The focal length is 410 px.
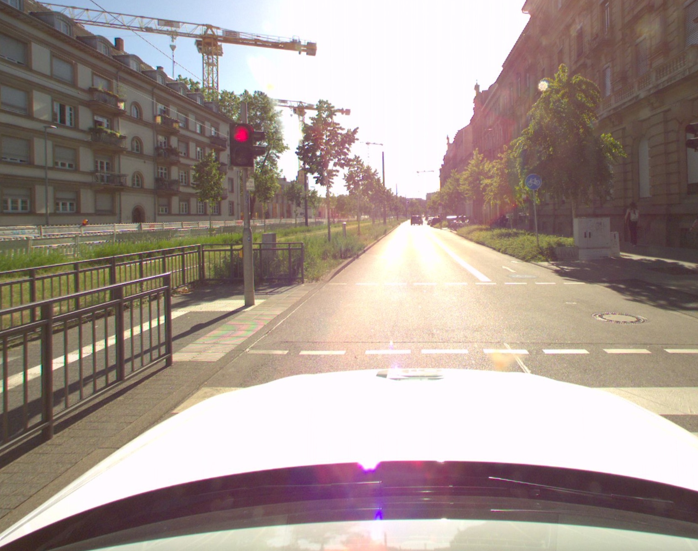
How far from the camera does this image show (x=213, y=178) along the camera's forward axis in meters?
27.0

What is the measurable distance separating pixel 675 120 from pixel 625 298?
11875 mm

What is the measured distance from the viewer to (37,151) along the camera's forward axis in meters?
29.5

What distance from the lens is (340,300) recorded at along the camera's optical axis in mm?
7703

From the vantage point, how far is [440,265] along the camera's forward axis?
12.9 meters

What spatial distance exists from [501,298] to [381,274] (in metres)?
4.08

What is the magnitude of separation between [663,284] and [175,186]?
45488 mm

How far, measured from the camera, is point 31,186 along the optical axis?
29.4m

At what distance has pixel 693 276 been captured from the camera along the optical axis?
28.0 ft

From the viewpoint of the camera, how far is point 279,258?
12156 millimetres

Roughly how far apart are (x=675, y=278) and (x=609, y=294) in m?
2.58

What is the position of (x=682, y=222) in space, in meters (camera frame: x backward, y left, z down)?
(-14.04, -12.96, -1.95)

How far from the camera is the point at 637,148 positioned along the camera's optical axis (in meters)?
16.8

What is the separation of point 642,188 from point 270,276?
56.9 feet

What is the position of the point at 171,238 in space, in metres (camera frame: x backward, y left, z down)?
(-25.31, 10.13, -2.27)

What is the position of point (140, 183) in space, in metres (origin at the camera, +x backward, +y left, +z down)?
(-39.84, 19.01, -8.64)

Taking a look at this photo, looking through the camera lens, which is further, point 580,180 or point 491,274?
point 580,180

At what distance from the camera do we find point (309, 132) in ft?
52.3

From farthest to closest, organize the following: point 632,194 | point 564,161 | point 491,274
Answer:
point 632,194
point 564,161
point 491,274

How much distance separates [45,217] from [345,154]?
2447 cm

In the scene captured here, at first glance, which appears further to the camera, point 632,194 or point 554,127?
point 632,194

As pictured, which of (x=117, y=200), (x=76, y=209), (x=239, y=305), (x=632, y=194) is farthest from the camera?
(x=117, y=200)

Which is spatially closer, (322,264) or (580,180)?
(322,264)
